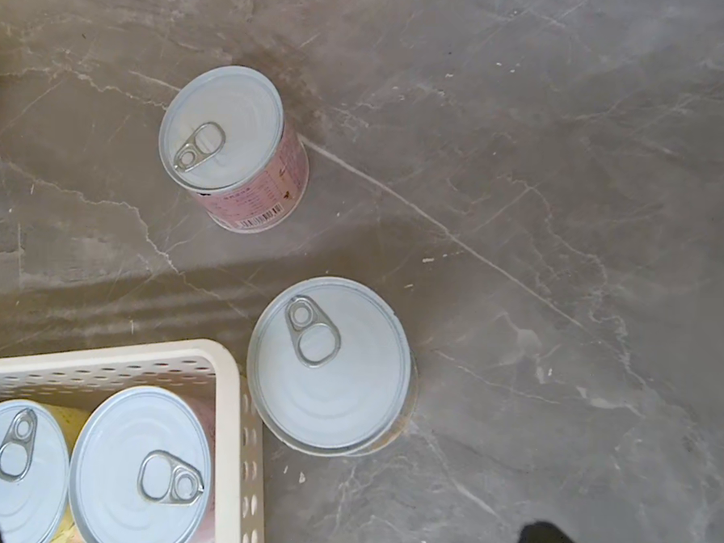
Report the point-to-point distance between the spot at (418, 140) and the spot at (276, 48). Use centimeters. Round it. Roughly 13 cm
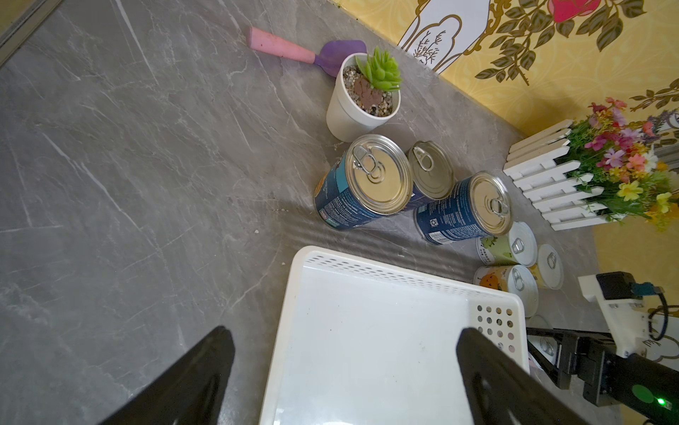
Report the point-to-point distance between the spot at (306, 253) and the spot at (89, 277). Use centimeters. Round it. Roughly 21 cm
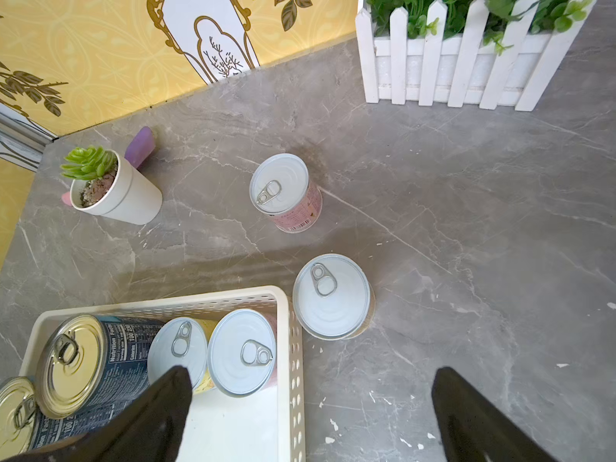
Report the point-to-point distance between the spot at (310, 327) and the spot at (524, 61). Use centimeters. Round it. Roughly 33 cm
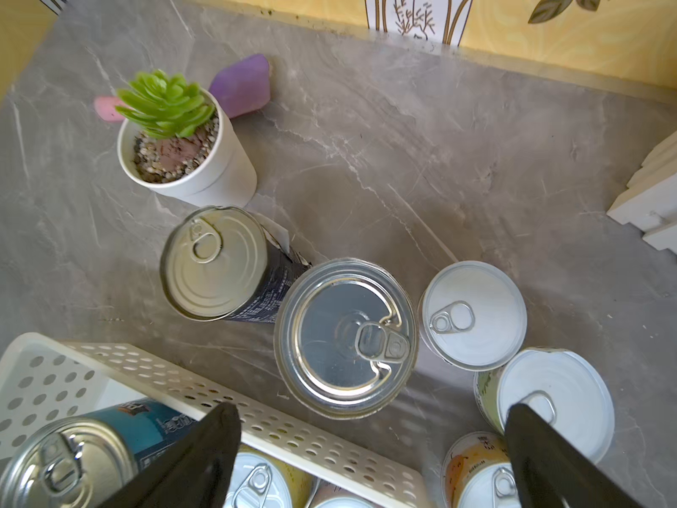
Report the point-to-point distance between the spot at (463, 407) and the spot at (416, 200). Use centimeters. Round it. Roughly 19 cm
